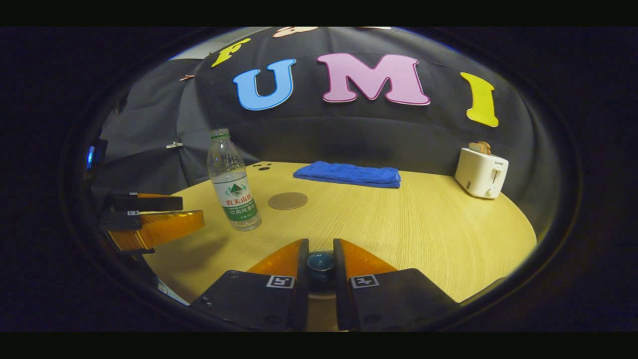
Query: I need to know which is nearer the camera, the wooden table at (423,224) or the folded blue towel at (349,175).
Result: The wooden table.
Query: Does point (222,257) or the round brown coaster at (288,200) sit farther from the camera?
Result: The round brown coaster at (288,200).
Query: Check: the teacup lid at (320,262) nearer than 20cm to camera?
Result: Yes.
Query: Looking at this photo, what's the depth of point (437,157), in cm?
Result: 50.3cm.
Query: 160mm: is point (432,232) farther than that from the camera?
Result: Yes.
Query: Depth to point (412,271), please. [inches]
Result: 2.7in.
